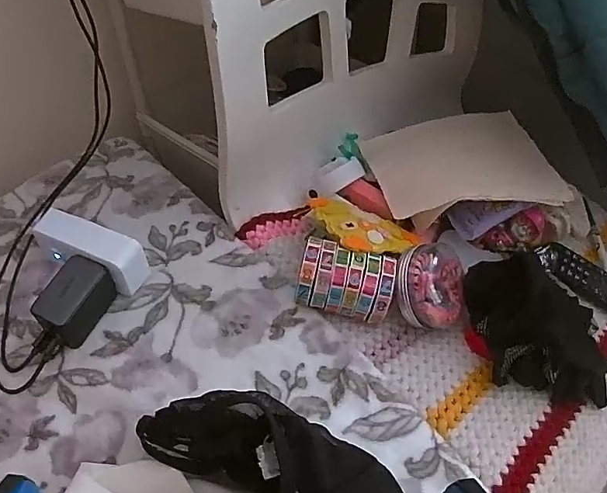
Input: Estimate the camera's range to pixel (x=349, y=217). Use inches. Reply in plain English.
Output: The camera is separated from pixel (x=349, y=217) by 16.6 in.
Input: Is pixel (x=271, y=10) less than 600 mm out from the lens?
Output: yes
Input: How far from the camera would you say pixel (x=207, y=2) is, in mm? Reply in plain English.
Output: Seen from the camera, pixel (x=207, y=2) lies at a depth of 310 mm.
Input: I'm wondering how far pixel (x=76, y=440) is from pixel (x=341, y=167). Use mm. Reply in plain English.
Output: Pixel (x=76, y=440) lies at a distance from pixel (x=341, y=167) of about 346 mm.
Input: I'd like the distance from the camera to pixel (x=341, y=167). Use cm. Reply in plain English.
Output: The z-distance from the camera to pixel (x=341, y=167) is 47.1 cm.
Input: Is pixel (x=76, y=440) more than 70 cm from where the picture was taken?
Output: no
